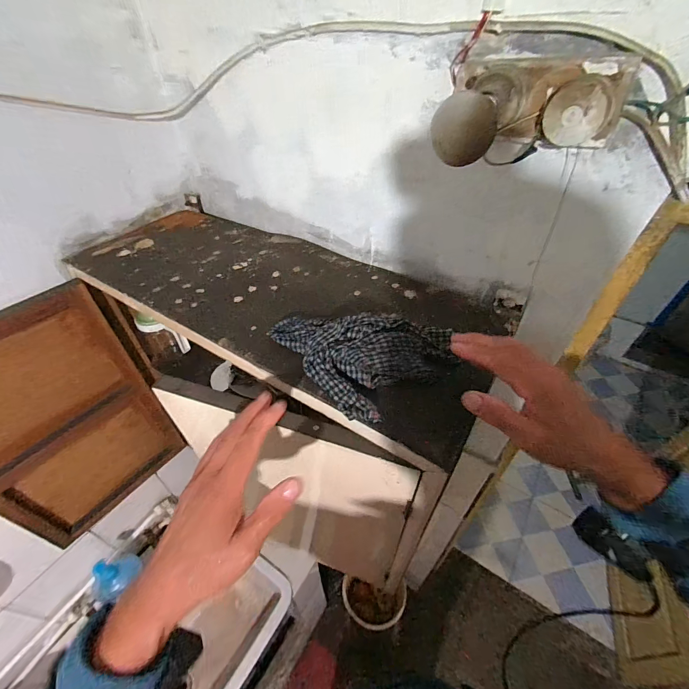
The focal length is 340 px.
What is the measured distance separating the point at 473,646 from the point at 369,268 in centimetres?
177.4

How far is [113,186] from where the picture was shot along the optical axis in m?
0.702

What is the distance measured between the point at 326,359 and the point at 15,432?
719mm

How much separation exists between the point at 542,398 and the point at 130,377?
86.2 centimetres

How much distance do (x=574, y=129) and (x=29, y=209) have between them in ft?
2.762

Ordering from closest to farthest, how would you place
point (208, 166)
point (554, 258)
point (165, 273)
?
point (554, 258) → point (165, 273) → point (208, 166)

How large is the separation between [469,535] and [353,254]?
1839 millimetres

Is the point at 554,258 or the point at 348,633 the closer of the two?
the point at 554,258

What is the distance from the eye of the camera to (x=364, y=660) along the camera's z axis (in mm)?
1431

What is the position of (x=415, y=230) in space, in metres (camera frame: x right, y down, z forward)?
(0.115, -0.184, 0.544)

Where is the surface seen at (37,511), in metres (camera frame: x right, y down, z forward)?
(-0.708, 0.386, 0.781)

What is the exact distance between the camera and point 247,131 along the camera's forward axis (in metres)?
0.631

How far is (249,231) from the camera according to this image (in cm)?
72.3

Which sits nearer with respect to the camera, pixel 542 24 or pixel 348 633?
pixel 542 24

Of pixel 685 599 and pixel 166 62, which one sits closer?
pixel 685 599

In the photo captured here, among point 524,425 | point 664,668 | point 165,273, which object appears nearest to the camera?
point 524,425

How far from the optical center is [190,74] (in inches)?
24.63

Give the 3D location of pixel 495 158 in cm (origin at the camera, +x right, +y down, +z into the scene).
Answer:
(18.8, -23.1, 42.0)

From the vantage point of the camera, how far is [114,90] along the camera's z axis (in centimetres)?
62.6

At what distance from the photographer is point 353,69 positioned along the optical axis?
0.455m

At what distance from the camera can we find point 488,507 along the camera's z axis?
1844mm

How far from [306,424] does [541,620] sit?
185.6cm

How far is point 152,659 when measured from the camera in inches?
9.84
